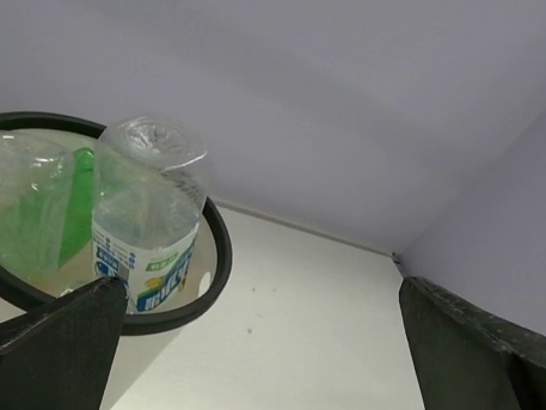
camera depth of the surface at 14,216	12in
farther target (the surface at 149,393, the surface at 300,257)	the surface at 300,257
front-most of the surface at 329,269, the surface at 412,383	the surface at 412,383
the surface at 284,101 z distance from camera	31in
